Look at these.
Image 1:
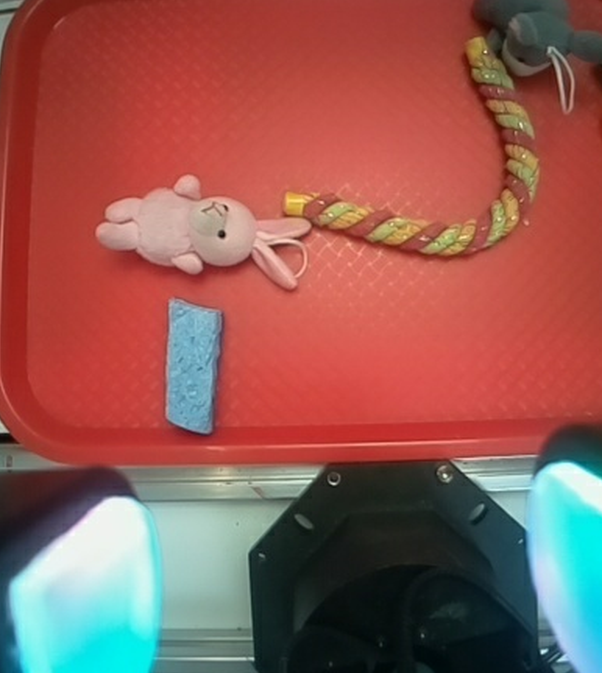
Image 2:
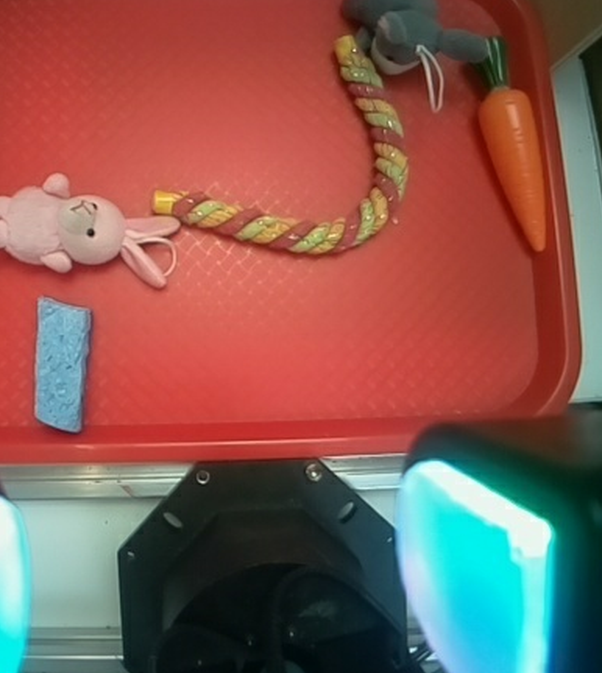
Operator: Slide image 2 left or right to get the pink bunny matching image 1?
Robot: Right
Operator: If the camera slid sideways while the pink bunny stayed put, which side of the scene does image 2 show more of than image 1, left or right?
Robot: Right
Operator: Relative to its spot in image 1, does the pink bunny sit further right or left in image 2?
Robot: Left
